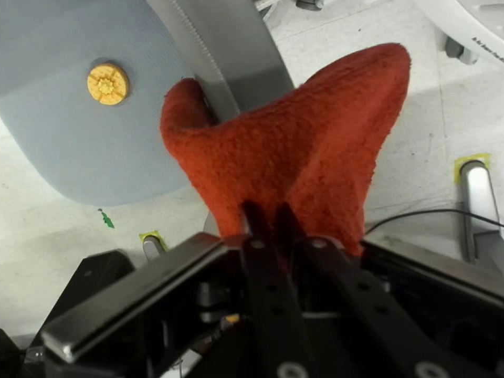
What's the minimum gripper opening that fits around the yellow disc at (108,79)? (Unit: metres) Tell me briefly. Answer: The real width of the yellow disc at (108,79) is roughly 0.075m.
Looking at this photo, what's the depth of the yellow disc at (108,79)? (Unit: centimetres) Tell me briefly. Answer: Looking through the camera, the yellow disc at (108,79) is about 68.7cm away.
